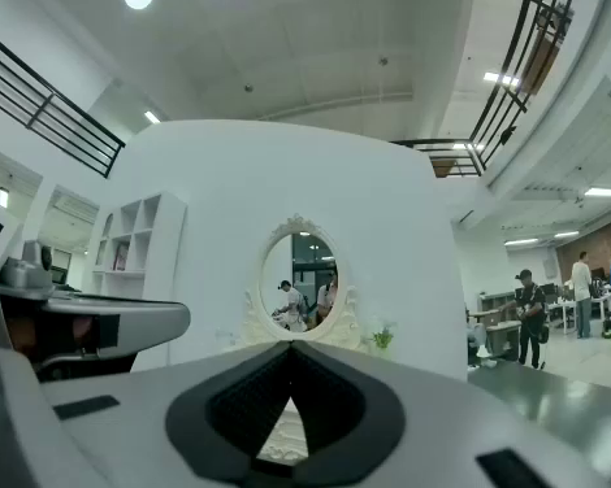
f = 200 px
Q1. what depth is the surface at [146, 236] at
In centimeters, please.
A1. 124.6 centimeters.

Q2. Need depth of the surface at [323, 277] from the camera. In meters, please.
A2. 1.091 meters.

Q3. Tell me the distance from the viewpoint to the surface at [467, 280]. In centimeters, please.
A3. 337.1 centimeters.

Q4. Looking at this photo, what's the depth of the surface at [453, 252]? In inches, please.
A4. 38.8 inches.

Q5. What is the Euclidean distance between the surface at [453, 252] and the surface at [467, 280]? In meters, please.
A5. 3.487 meters.

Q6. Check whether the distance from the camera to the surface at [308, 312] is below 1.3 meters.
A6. Yep.

